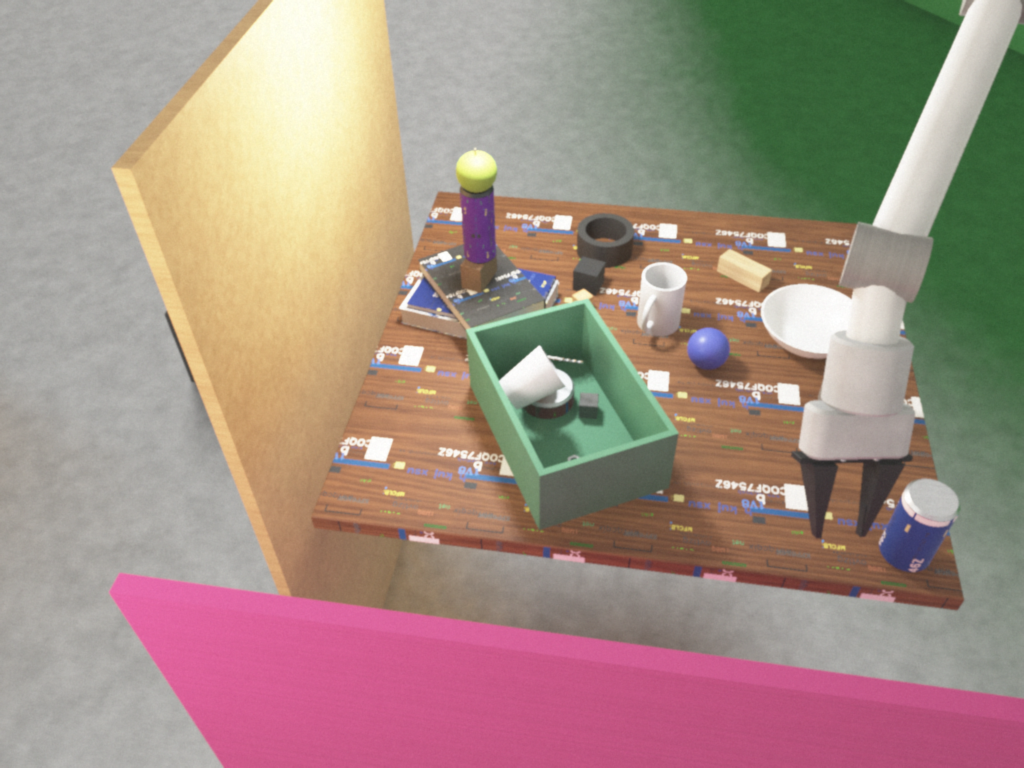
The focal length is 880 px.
The box at pixel (477, 274) or point (192, 546): which one is nearer the camera? Answer in a sentence. Checking the box at pixel (477, 274) against point (192, 546), the one with less depth is the box at pixel (477, 274).
What depth does the camera see the can at pixel (919, 525) at? (in centimeters) Answer in a sentence. Measured from the camera, the can at pixel (919, 525) is 109 centimetres away.
Find the depth of the bowl at pixel (805, 318). (in centimeters) Answer in a sentence. As far as I can tell, the bowl at pixel (805, 318) is 150 centimetres from the camera.
Camera-to-point (239, 477) range? (in centimeters) Answer in a sentence. The distance between the camera and point (239, 477) comes out to 118 centimetres.
Could you estimate how far point (579, 264) is from the camera? (in centimeters) Answer in a sentence. Along the camera's viewing axis, point (579, 264) is 155 centimetres out.
Work out whether point (521, 237) or point (557, 567) is the more distant one. Answer in a sentence. For point (521, 237) versus point (557, 567), the deeper object is point (557, 567).
what is distance of point (834, 766) to the camera
(in centimeters) Answer in a sentence. Point (834, 766) is at a depth of 78 centimetres.
For this image, is point (81, 676) less than 79 centimetres away from the camera? nope
